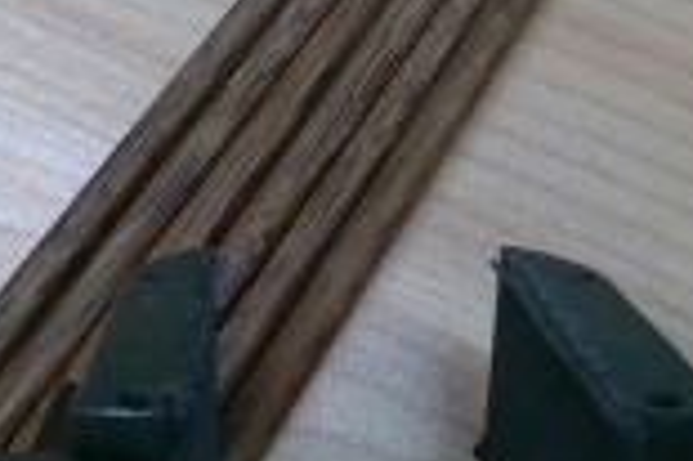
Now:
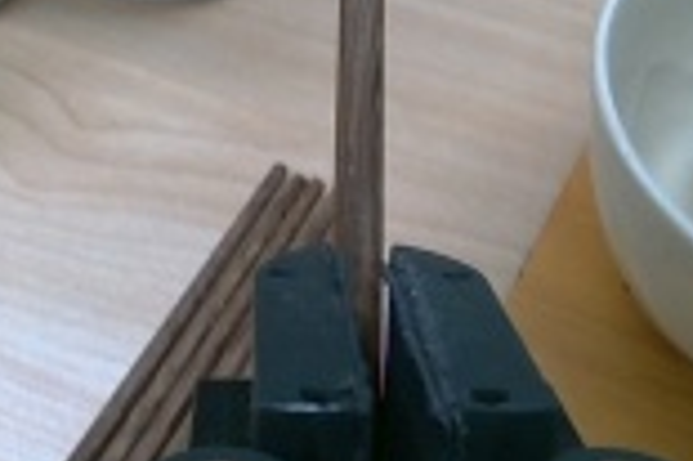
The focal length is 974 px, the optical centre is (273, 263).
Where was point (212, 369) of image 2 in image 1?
[373, 19]
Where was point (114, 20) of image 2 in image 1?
out of view
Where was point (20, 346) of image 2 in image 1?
out of view
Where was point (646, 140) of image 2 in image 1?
out of view
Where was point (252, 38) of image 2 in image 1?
out of view
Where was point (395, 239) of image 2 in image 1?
out of view
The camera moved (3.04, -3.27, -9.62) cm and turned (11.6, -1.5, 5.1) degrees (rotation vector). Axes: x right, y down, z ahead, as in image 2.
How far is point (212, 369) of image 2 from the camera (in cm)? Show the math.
Same point in image 1: (373, 19)
Lens distortion: small
Corrected for the turn = (373, 19) rotated by (-11.6, 1.5, -5.1) degrees = (383, 212)
Disparity in x = 383 - 212 = 171 px
Pixels from centre = 383 - 273 = 110 px
Depth = (focal length × move right - pixels from centre × move ahead) / disparity = (974 × 3.04 - 110 × (-9.62)) / 171 = (2960.96 - (-1058.2)) / 171 = 4019.16 / 171 = 23.5 cm
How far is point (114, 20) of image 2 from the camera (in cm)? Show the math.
Same point in image 1: out of view, so can't triangulate
Depth by eye ≈ 31.1 cm
